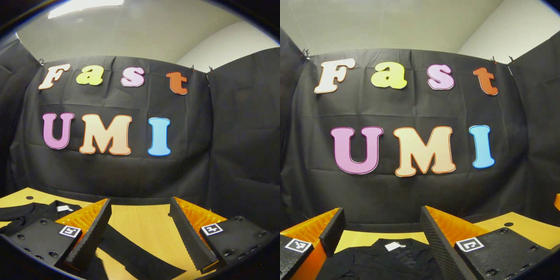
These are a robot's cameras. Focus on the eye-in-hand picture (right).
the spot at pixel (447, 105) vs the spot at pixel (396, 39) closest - The spot at pixel (447, 105)
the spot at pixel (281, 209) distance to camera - 552 millimeters
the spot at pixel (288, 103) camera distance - 695 millimeters
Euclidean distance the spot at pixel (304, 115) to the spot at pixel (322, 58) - 555 millimeters
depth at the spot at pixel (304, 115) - 775 millimeters
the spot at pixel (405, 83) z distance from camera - 893 millimeters
